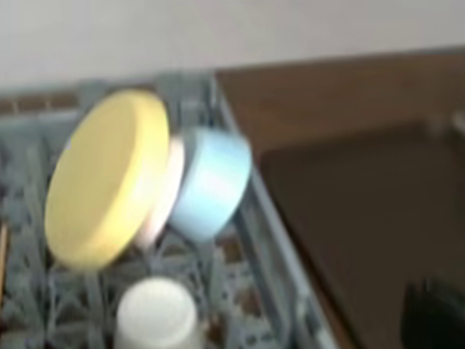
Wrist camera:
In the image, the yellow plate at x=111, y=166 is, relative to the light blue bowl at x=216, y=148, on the left.
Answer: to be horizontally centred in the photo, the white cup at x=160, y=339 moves right.
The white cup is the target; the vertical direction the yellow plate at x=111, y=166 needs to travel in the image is down.
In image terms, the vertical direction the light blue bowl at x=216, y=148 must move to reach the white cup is down.
